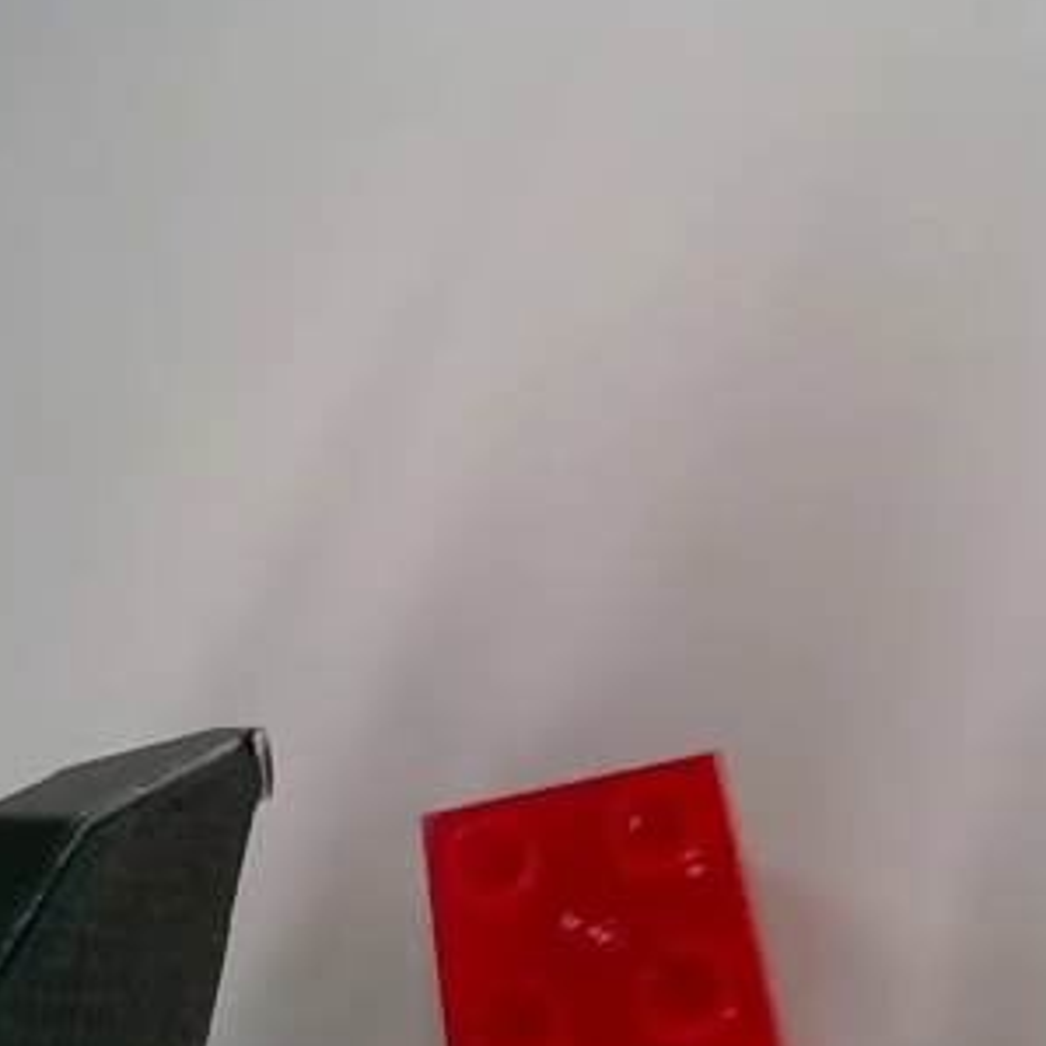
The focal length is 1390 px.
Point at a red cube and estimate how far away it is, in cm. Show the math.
Pixel: (606, 946)
Opposite edges: (439, 999), (756, 928)
Size in pixels = sqrt((756 - 439)**2 + (999 - 928)**2) = 325 px
True size ~ 3.0 cm
Depth = focal length * true size / size in pixels = 1390 * 3.0 / 325 = 12.8 cm
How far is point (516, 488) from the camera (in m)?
0.197
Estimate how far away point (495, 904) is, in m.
0.131
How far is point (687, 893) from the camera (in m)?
0.130
